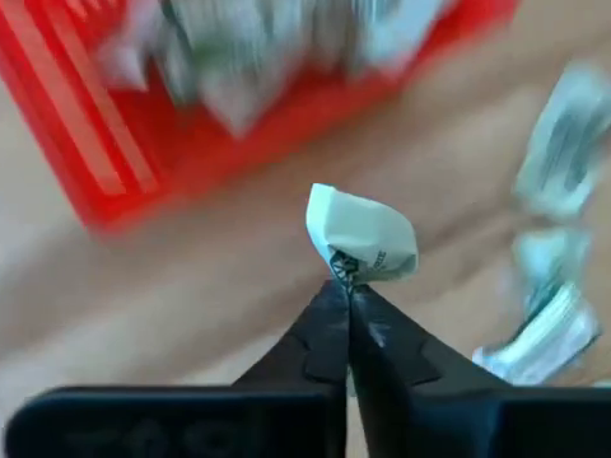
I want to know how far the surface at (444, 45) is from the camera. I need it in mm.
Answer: 141mm
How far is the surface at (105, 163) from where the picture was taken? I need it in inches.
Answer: 5.8in
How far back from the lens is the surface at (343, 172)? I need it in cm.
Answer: 18.4cm
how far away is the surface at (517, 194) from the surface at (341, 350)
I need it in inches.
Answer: 5.8in
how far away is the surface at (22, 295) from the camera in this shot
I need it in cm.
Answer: 18.9cm
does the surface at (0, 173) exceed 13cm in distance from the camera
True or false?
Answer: true
